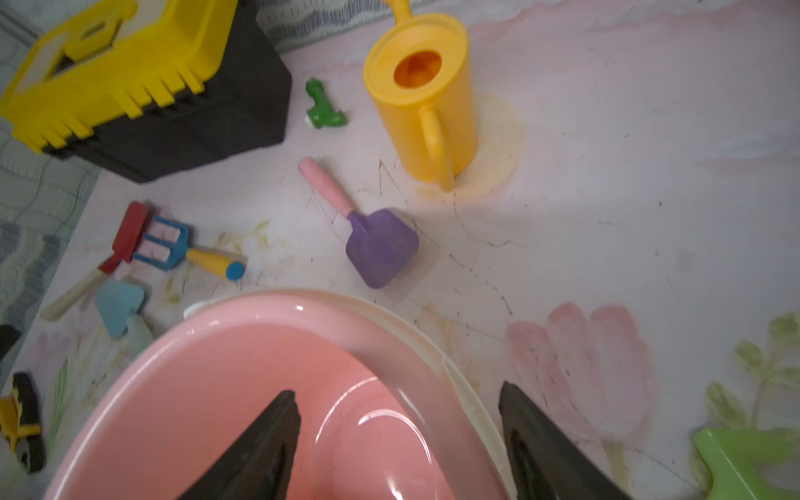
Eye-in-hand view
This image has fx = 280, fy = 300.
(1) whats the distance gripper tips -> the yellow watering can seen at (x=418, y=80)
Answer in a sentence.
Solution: The yellow watering can seen at (x=418, y=80) sits 23.7 cm from the gripper's fingertips.
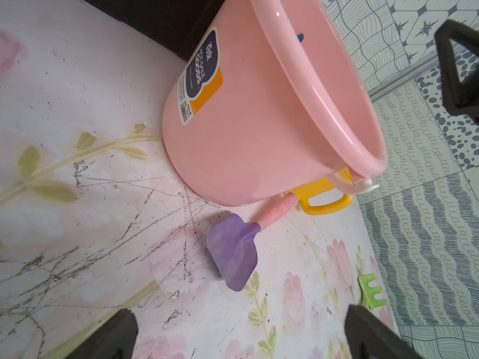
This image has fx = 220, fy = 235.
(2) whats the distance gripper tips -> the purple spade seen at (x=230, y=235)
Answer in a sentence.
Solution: The purple spade seen at (x=230, y=235) sits 18.5 cm from the gripper's fingertips.
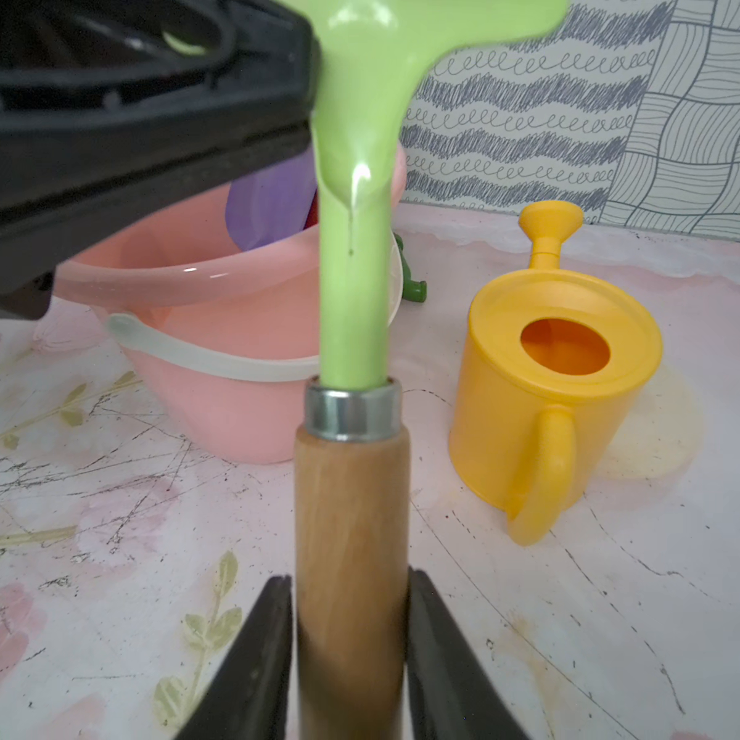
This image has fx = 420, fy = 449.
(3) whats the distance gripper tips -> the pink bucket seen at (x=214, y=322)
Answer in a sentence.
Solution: The pink bucket seen at (x=214, y=322) sits 13.0 cm from the gripper's fingertips.
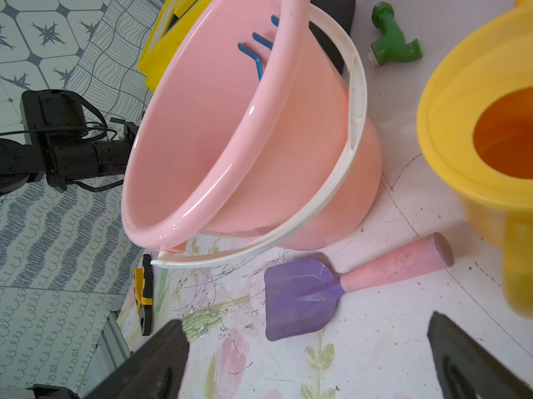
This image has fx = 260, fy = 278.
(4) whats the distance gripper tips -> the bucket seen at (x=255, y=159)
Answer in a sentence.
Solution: The bucket seen at (x=255, y=159) sits 7.5 cm from the gripper's fingertips.
